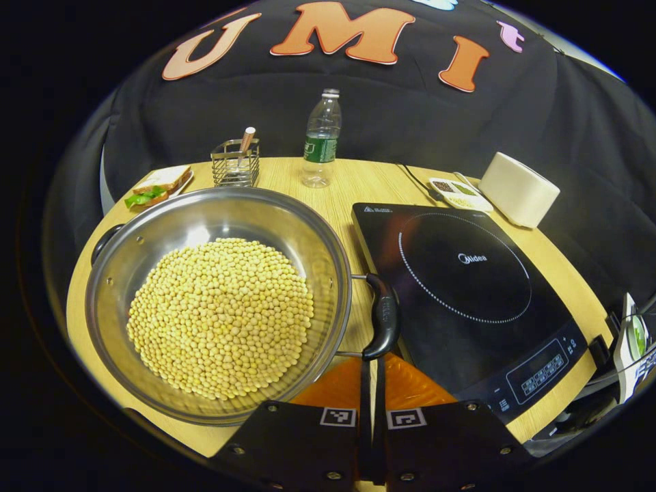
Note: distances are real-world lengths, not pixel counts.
How far does the point at (518, 128) sit from the point at (487, 197)?
20.5 inches
How far does the point at (292, 194) sit from the point at (341, 216)?
4.6 inches
How far does the point at (437, 403) sit from the point at (229, 349)?
6.8 inches
